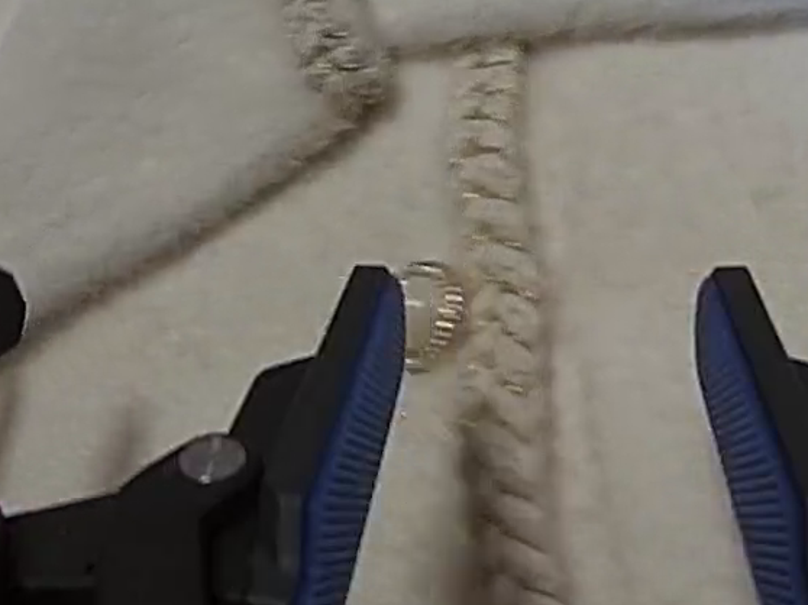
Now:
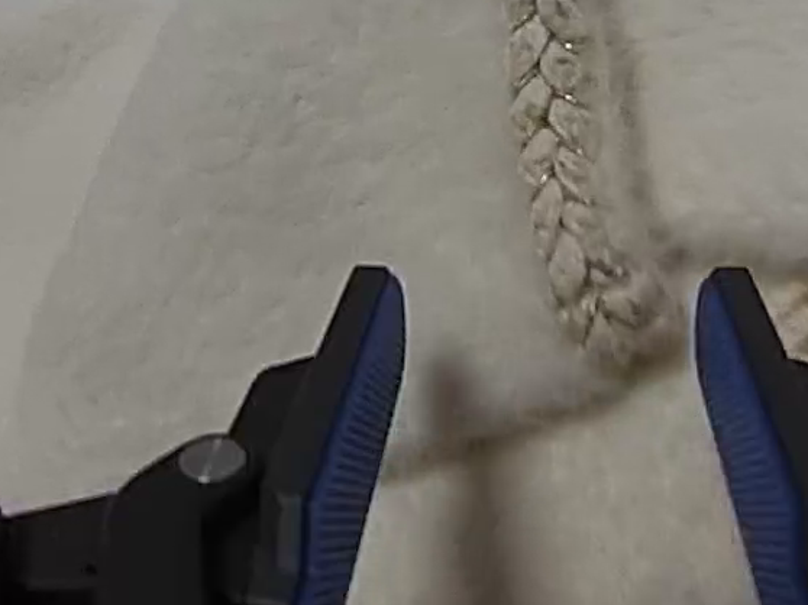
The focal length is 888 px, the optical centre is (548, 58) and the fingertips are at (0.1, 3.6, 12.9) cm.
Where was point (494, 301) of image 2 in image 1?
[264, 82]
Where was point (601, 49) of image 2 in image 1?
out of view
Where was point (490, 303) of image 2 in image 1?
[261, 84]
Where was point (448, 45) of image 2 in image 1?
out of view
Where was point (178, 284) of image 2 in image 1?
[55, 119]
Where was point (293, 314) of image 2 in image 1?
[135, 125]
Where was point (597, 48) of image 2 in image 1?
out of view
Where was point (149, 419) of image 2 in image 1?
[31, 223]
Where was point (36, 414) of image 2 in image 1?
out of view
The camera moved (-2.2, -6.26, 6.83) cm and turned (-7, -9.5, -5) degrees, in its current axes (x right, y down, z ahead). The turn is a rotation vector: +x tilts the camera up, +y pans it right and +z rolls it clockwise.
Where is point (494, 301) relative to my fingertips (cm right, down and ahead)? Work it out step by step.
In image 1: (264, 82)
Lens distortion: small
With the camera's turn undone = (264, 82) rotated by (7, 9.5, 5) degrees = (422, -44)
Parallax in y = -44 - 301 = -345 px
Pixels from centre = -44 - 58 = -102 px
Depth = (focal length · move down - pixels from centre · move ahead) / parallax = (888 · (-6.26) - (-102) · 6.83) / (-345) = (-5558.88 - (-696.66)) / (-345) = -4862.22 / (-345) = 14.1 cm
Right of the camera = (x - centre x) · depth / focal length = (494 - 548) · 14.1 / 888 = -0.9 cm
Down from the camera = (y - centre y) · depth / focal length = (301 - 58) · 14.1 / 888 = 3.9 cm
Offset = (right, down, depth) - fingertips = (-0.9, 3.9, 14.1) - (0.1, 3.6, 12.9) = (-1.0, 0.3, 1.2) cm
Would the fingertips close on that exact spot? maybe
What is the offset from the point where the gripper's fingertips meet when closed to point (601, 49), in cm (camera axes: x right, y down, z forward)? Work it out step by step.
In image 1: out of view, so can't triangulate
Depth ≈ 15.9 cm
Right of the camera = (x - centre x) · depth / focal length = (601 - 548) · 15.9 / 888 = 0.9 cm
Down from the camera = (y - centre y) · depth / focal length = (49 - 58) · 15.9 / 888 = -0.2 cm
Offset = (right, down, depth) - fingertips = (0.9, -0.2, 15.9) - (0.1, 3.6, 12.9) = (0.8, -3.8, 3.0) cm
Would the fingertips close on that exact spot? no
